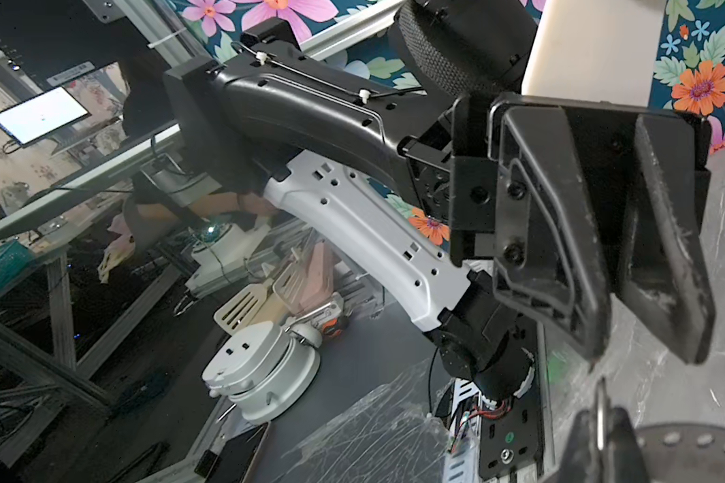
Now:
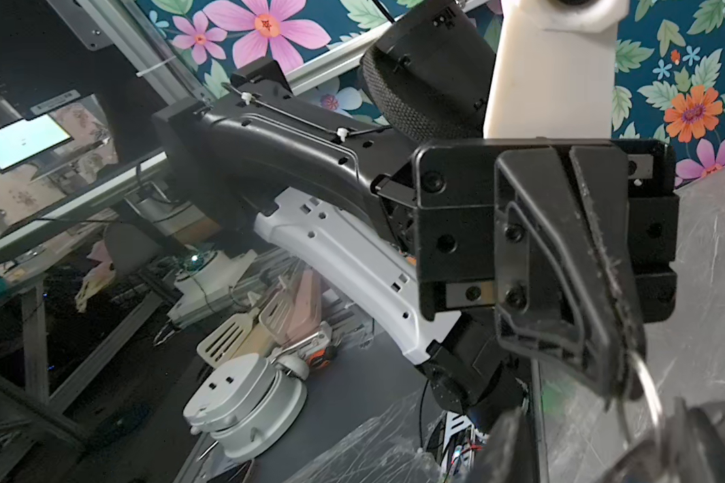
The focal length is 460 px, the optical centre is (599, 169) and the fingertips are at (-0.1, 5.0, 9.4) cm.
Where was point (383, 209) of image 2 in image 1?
[409, 171]
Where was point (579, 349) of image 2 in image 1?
[569, 311]
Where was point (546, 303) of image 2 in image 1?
[542, 262]
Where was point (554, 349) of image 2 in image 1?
[546, 308]
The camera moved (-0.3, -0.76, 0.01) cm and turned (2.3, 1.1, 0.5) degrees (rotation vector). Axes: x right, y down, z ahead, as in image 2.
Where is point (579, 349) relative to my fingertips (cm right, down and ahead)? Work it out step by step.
Same point in image 1: (569, 311)
Lens distortion: small, but non-square pixels can throw off triangulation
Estimated depth ≈ 10.8 cm
Right of the camera ≈ -0.5 cm
Down from the camera ≈ 4.0 cm
From the fingertips = (right, down, depth) − fingertips = (-0.5, 4.0, 10.8) − (-0.1, 5.0, 9.4) = (-0.4, -1.0, 1.4) cm
Is that point where the fingertips would close? no
